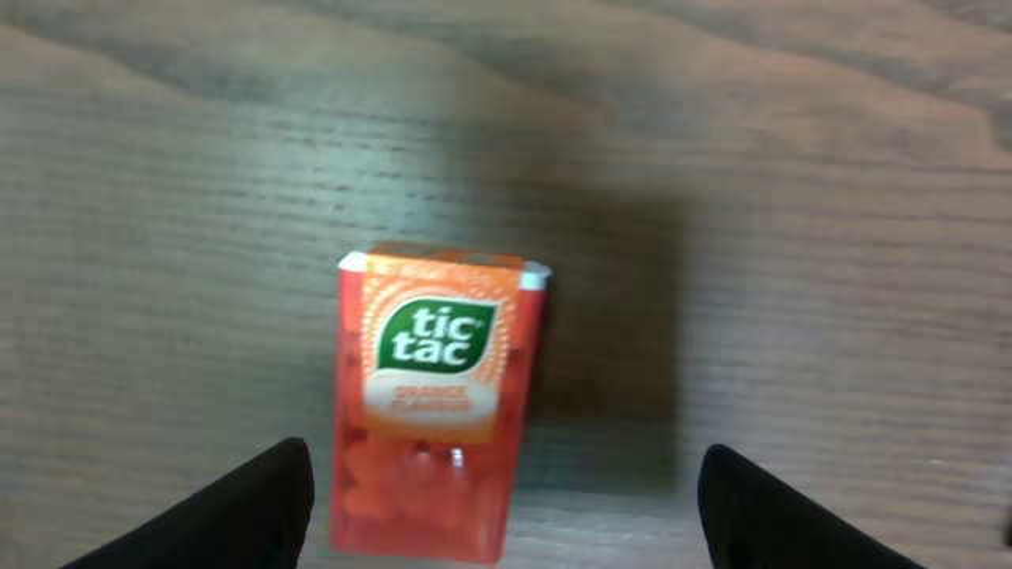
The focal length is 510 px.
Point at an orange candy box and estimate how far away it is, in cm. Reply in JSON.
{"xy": [440, 305], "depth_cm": 9.6}
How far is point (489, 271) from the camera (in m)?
0.10
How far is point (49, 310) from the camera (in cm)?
10.6
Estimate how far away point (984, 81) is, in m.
0.10
